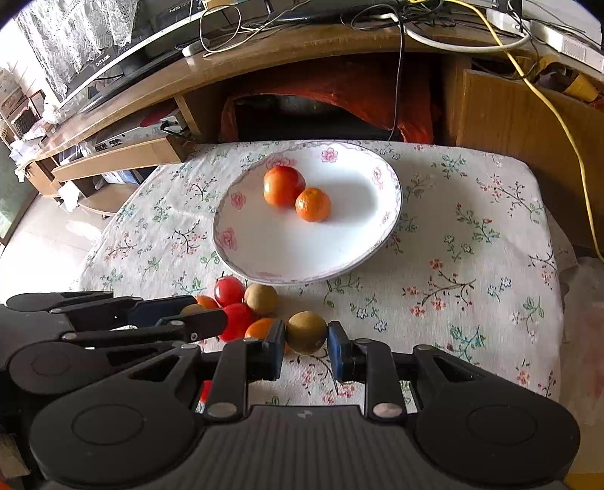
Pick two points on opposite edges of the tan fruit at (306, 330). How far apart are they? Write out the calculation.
True span ≈ 2.2 cm
Opposite edges: (296, 351), (315, 313)
Apparent span = √((315 - 296)² + (351 - 313)²) = 42 px
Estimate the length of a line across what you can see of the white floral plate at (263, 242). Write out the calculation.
True span ≈ 18.0 cm
Opposite edges: (215, 247), (398, 181)
Apparent span = √((398 - 215)² + (247 - 181)²) = 195 px
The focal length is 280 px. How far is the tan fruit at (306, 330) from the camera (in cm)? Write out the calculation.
Depth = focal length · true span / apparent span = 280 · 2.2 / 42 = 14.7 cm
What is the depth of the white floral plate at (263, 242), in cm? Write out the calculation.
Depth = focal length · true span / apparent span = 280 · 18.0 / 195 = 25.8 cm
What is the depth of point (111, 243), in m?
0.346
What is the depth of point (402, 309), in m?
0.210
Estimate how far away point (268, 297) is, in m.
0.227
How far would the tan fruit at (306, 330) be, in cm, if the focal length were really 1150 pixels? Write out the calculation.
Depth = focal length · true span / apparent span = 1150 · 2.2 / 42 = 60.2 cm
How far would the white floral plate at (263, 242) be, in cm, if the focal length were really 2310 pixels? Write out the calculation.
Depth = focal length · true span / apparent span = 2310 · 18.0 / 195 = 213.2 cm
